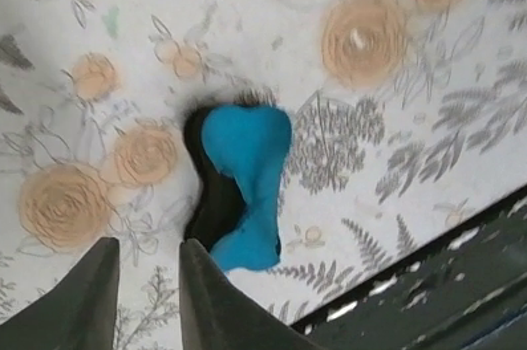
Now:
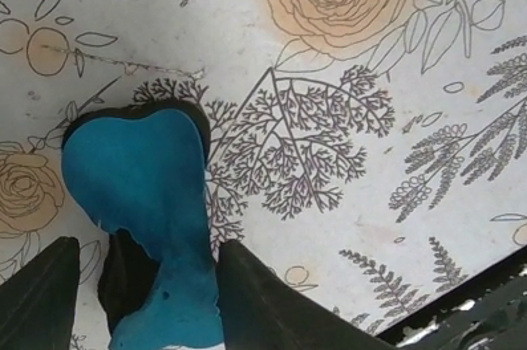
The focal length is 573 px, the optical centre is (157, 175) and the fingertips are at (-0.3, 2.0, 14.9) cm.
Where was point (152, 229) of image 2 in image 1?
[245, 182]
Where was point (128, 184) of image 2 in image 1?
[235, 150]
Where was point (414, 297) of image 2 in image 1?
[384, 258]
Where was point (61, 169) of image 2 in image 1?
[182, 141]
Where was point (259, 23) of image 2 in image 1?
[315, 64]
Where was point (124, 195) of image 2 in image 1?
[232, 157]
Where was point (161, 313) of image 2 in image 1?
[237, 242]
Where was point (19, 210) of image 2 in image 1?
[143, 168]
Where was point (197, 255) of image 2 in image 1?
[270, 204]
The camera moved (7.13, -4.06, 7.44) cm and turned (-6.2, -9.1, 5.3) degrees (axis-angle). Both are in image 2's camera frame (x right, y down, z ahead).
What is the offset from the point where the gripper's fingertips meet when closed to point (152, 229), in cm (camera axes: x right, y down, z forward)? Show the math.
In image 1: (245, 182)
Lens distortion: small
Without the rotation = (245, 182) rotated by (6.2, 9.1, -5.3) degrees = (339, 106)
Parallax in x = 339 - 152 = 187 px
Pixels from centre = 339 - 157 = 182 px
Depth = (focal length * move right - pixels from centre * move ahead) / parallax = (573 * 7.13 - 182 * 7.44) / 187 = (4085.49 - 1354.08) / 187 = 2731.41 / 187 = 14.6 cm
Right of the camera = (x - centre x) * depth / focal length = (152 - 157) * 14.6 / 573 = -0.1 cm
Down from the camera = (y - centre y) * depth / focal length = (229 - 175) * 14.6 / 573 = 1.4 cm
Offset = (right, down, depth) - fingertips = (-0.1, 1.4, 14.6) - (-0.3, 2.0, 14.9) = (0.2, -0.6, -0.3) cm
Would closing now pinch that exact spot? yes
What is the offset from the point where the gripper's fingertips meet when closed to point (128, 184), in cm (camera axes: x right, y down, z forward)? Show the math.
In image 1: (235, 150)
Lens distortion: small
Without the rotation = (235, 150) rotated by (6.2, 9.1, -5.3) degrees = (326, 73)
Parallax in x = 326 - 128 = 198 px
Pixels from centre = 326 - 157 = 169 px
Depth = (focal length * move right - pixels from centre * move ahead) / parallax = (573 * 7.13 - 169 * 7.44) / 198 = (4085.49 - 1257.36) / 198 = 2828.13 / 198 = 14.3 cm
Right of the camera = (x - centre x) * depth / focal length = (128 - 157) * 14.3 / 573 = -0.7 cm
Down from the camera = (y - centre y) * depth / focal length = (184 - 175) * 14.3 / 573 = 0.2 cm
Offset = (right, down, depth) - fingertips = (-0.7, 0.2, 14.3) - (-0.3, 2.0, 14.9) = (-0.4, -1.8, -0.6) cm
Would closing now pinch that exact spot? maybe
